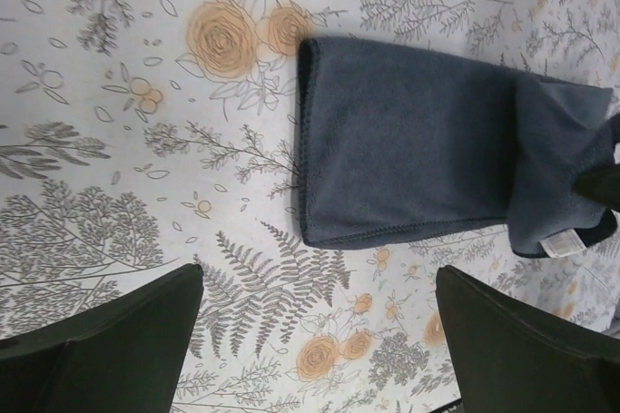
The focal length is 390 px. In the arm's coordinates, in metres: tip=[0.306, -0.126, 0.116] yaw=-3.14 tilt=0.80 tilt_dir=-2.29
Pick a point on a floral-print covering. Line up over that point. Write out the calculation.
Floral-print covering: at (118, 170)
Going straight down, the gripper lands at: (219, 206)
Gap right in the image ≈ -0.052 m
Gap up in the image ≈ 0.027 m
Image right, in the arm's axes = (cos(yaw), sin(yaw)) = (cos(-3.14), sin(-3.14)) = (-1.000, -0.002)
Image up, in the arm's axes = (-sin(yaw), cos(yaw)) = (0.002, -1.000)
Move = gap right × image right + gap up × image up = -0.052 × (-1.000, -0.002) + 0.027 × (0.002, -1.000) = (0.052, -0.027) m
New position = tip + move = (0.306, -0.126) + (0.052, -0.027) = (0.358, -0.153) m
Distance to move = √(0.052² + (-0.027)²) = 0.059 m
Lined up before the move (within 0.02 m)? 0.059 ≥ 0.02, so no
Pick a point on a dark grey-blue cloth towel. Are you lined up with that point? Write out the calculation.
Dark grey-blue cloth towel: at (449, 142)
Going straight down, the gripper lands at: (219, 206)
Gap right in the image ≈ 0.198 m
Gap up in the image ≈ 0.028 m
Image right, in the arm's axes = (cos(yaw), sin(yaw)) = (cos(-3.14), sin(-3.14)) = (-1.000, -0.002)
Image up, in the arm's axes = (-sin(yaw), cos(yaw)) = (0.002, -1.000)
Move = gap right × image right + gap up × image up = 0.198 × (-1.000, -0.002) + 0.028 × (0.002, -1.000) = (-0.198, -0.028) m
New position = tip + move = (0.306, -0.126) + (-0.198, -0.028) = (0.108, -0.154) m
Distance to move = √((-0.198)² + (-0.028)²) = 0.200 m
Lined up (within 0.02 m)? 0.200 ≥ 0.02, so no
